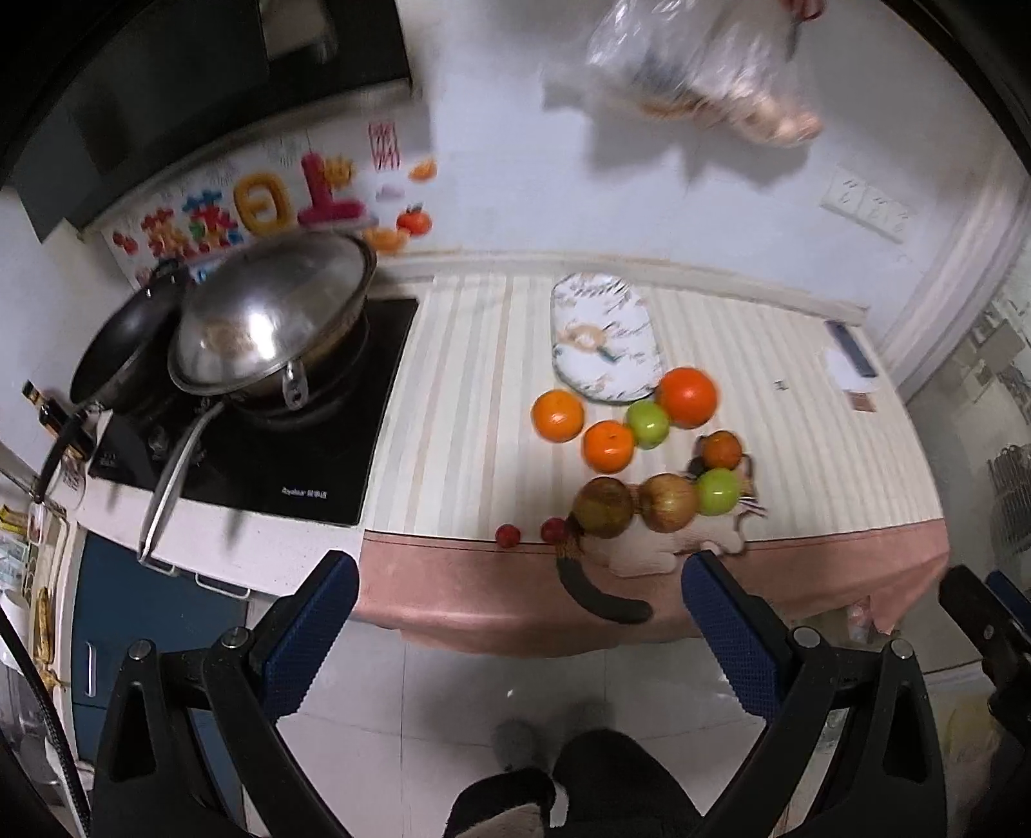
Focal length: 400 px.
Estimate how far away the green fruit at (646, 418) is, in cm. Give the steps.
Real size ≈ 5.8 cm
Edges: (637, 401), (659, 444)
Size in the image = sqrt((659 - 637)^2 + (444 - 401)^2) = 48 px
Depth = focal length * real size / size in the image = 400 * 5.8 / 48 = 48.3 cm
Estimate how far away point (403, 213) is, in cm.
56.2
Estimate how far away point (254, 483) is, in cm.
44.6
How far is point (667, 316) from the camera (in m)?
0.617
